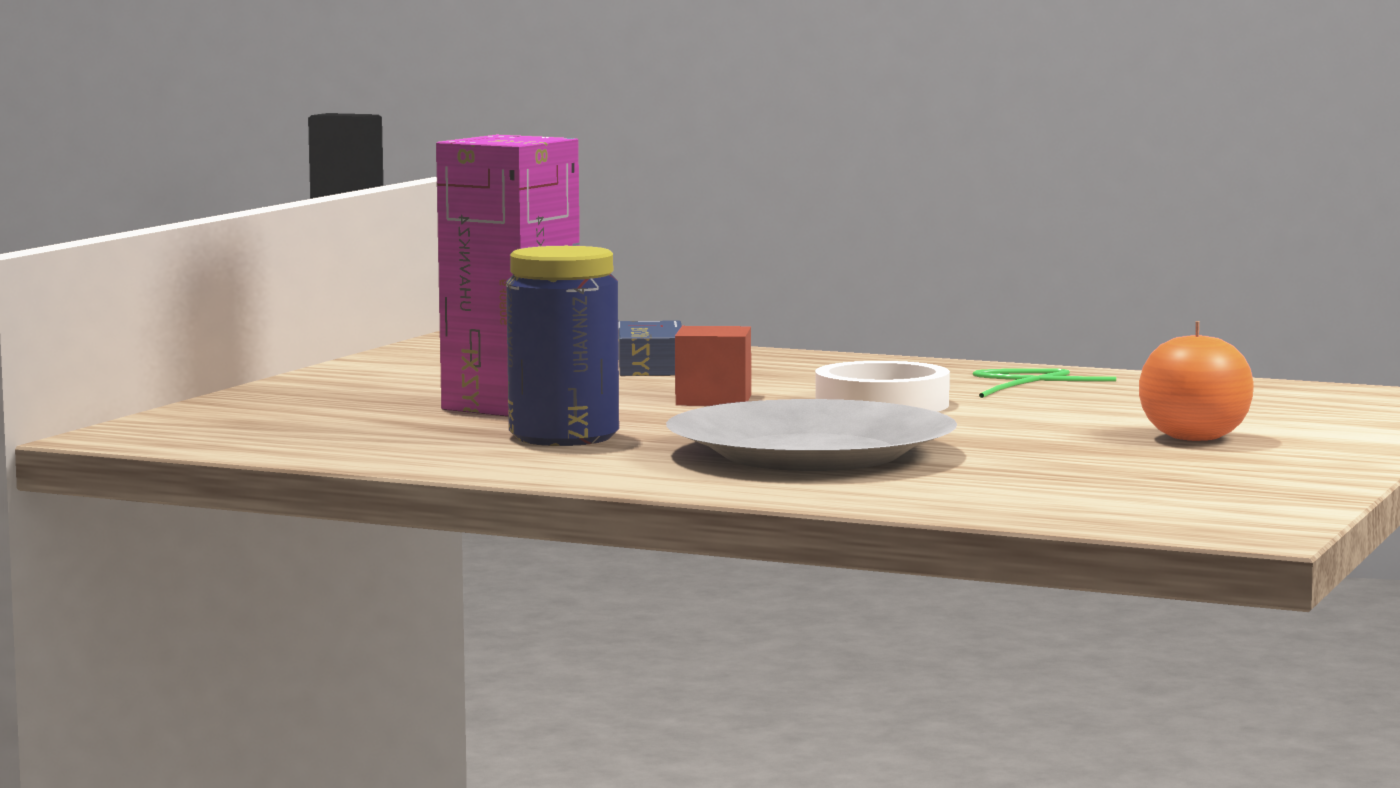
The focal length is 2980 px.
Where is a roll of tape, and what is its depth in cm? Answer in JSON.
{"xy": [886, 383], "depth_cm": 205.0}
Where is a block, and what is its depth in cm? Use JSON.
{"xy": [712, 365], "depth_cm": 209.3}
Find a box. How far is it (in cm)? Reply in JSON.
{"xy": [647, 347], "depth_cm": 222.6}
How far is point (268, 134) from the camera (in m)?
5.570
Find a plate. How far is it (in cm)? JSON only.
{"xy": [811, 432], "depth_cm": 196.8}
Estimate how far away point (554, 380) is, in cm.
193.6
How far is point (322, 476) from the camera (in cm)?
186.2
